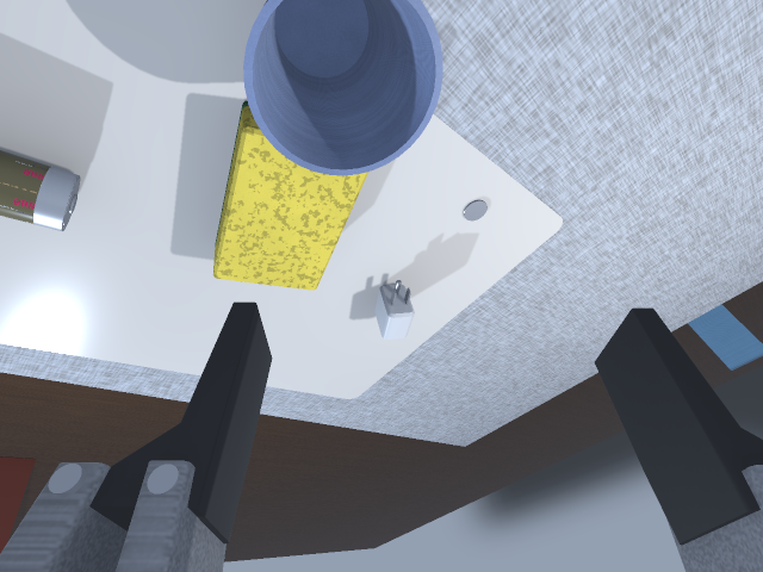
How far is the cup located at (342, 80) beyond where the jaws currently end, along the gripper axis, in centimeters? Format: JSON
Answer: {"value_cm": 16.7}
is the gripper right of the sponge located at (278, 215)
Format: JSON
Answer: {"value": true}
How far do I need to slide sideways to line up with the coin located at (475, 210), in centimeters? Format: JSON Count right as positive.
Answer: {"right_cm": 6.0}
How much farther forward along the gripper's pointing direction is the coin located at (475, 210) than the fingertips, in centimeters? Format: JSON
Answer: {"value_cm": 20.4}
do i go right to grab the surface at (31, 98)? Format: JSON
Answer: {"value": false}
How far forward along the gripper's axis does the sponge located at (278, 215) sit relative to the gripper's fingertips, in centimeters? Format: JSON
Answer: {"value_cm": 13.7}
